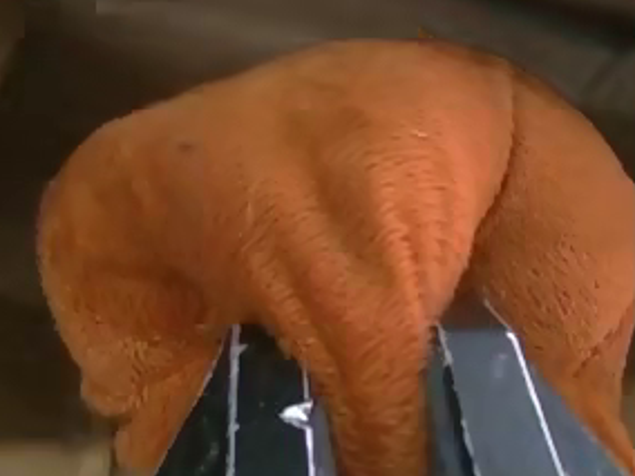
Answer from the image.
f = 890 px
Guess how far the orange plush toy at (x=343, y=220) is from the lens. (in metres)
0.083 m.

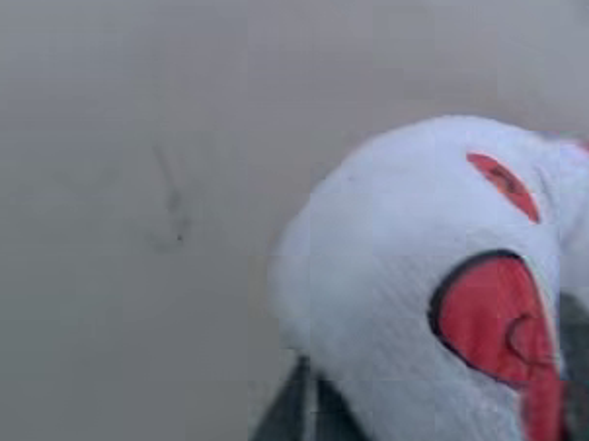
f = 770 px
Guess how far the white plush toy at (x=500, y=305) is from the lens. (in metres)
0.065 m.

